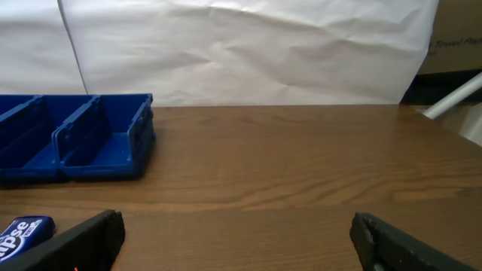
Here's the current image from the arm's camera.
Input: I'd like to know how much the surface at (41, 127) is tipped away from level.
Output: around 90°
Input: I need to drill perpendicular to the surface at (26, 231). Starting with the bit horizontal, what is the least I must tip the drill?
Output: around 86°
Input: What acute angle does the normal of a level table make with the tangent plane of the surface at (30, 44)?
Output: around 2°
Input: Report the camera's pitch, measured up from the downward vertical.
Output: around 60°
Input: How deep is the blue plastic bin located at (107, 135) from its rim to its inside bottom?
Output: around 8.1cm
